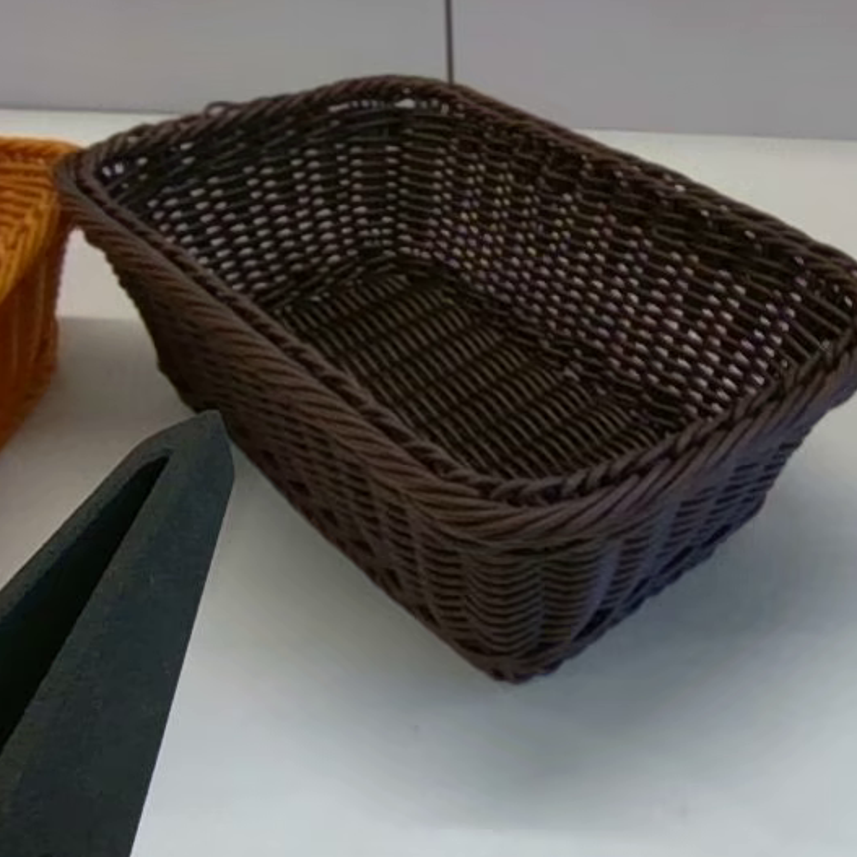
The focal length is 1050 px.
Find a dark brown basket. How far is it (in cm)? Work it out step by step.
Pixel: (480, 365)
Endpoints: (280, 493), (582, 135)
Span in pixels = √((582 − 280)² + (493 − 135)²) = 468 px
Actual span ≈ 18.6 cm
Depth = focal length × actual span ÷ span in pixels = 1050 × 18.6 ÷ 468 = 41.7 cm
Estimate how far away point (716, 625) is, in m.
0.346
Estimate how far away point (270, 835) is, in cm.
28.4
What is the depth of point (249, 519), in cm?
38.3
